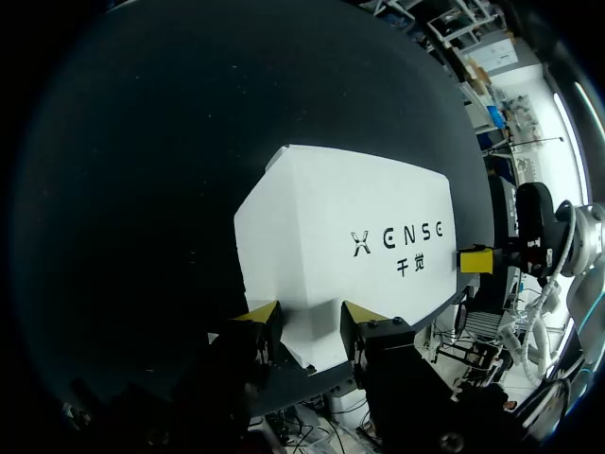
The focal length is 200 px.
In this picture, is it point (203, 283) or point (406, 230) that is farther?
point (406, 230)

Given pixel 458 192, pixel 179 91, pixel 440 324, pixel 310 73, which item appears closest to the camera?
pixel 179 91

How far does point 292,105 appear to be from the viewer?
15.2 cm

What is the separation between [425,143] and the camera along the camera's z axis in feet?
0.797

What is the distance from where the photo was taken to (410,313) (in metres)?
0.154

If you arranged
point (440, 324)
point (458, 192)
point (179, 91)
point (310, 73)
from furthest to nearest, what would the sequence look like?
1. point (440, 324)
2. point (458, 192)
3. point (310, 73)
4. point (179, 91)

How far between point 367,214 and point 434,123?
29.9cm

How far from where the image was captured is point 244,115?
133 millimetres

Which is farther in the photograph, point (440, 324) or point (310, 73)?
point (440, 324)

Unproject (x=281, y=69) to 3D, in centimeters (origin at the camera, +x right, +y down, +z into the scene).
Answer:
(-3.0, -16.4, 14.7)

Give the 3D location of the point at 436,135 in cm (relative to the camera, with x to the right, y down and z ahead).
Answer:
(21.7, -17.0, 26.5)

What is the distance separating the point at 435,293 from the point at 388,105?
24.1 cm

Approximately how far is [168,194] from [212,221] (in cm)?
3.9

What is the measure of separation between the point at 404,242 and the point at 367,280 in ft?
0.157

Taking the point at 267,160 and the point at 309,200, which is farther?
the point at 267,160

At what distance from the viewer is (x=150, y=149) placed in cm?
10.1

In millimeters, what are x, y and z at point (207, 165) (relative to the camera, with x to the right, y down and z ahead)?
(-74, -49, 122)

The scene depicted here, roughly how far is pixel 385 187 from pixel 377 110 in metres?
0.135

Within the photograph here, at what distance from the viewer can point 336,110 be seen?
172 millimetres

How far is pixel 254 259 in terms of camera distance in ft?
0.400

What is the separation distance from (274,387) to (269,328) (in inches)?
4.07

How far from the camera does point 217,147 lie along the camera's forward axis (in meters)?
0.125

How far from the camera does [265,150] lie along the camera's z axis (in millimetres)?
141
